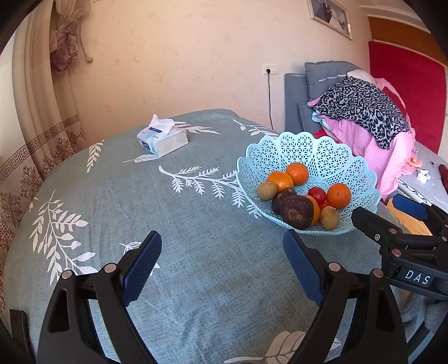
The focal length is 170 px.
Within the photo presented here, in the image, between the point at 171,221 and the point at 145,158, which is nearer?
the point at 171,221

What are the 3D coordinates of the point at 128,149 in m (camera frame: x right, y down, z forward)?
(-0.278, -0.106, 0.451)

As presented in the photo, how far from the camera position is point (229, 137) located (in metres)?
0.441

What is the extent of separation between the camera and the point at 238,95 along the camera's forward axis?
1.237 meters

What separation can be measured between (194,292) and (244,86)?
140.8 cm

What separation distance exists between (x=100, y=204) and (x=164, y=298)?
23.6cm

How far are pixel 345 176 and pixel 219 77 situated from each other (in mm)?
1189

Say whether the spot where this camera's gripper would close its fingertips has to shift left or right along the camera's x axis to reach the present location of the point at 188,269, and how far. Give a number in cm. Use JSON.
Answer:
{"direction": "left", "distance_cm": 3.8}

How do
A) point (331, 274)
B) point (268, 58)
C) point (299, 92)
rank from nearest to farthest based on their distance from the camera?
point (331, 274) < point (268, 58) < point (299, 92)

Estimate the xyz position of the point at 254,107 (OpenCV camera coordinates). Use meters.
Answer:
(0.279, -0.661, 1.355)

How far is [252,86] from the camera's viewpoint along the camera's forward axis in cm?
123.9

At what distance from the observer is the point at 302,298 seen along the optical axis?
0.427 feet

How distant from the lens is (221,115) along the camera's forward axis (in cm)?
57.4

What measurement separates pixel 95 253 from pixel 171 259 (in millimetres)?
127

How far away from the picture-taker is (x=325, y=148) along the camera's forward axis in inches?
10.70

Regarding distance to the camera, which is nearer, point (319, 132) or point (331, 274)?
point (331, 274)

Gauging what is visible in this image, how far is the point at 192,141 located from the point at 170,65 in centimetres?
88.3

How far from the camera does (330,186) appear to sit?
0.697ft

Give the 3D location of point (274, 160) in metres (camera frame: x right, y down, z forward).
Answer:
(0.092, -0.043, 0.293)

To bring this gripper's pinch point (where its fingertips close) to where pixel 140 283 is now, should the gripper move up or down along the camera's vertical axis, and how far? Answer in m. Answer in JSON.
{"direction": "down", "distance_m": 0.018}

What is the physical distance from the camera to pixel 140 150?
1.457 feet

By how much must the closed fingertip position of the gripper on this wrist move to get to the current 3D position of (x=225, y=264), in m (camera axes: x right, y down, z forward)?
(0.004, 0.055, 0.049)

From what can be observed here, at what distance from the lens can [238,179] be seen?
0.710 feet

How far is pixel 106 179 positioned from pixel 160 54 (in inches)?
39.34

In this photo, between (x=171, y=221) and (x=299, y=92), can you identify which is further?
(x=299, y=92)

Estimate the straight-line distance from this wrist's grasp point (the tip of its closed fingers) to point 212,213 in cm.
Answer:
11.5

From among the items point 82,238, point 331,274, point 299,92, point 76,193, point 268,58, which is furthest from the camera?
point 299,92
